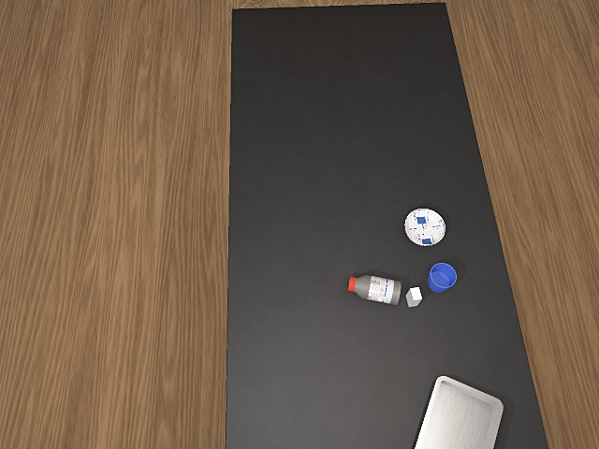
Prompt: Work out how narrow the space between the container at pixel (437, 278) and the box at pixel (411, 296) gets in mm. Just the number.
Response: 35

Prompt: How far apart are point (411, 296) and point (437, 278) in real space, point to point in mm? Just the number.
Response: 94

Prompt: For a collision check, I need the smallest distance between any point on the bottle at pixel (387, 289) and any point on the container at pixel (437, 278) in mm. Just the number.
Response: 62

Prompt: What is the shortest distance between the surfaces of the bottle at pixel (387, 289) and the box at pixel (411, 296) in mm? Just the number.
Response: 19

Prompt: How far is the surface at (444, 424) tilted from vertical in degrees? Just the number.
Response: 90

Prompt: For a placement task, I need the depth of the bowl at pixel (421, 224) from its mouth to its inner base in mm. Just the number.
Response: 21

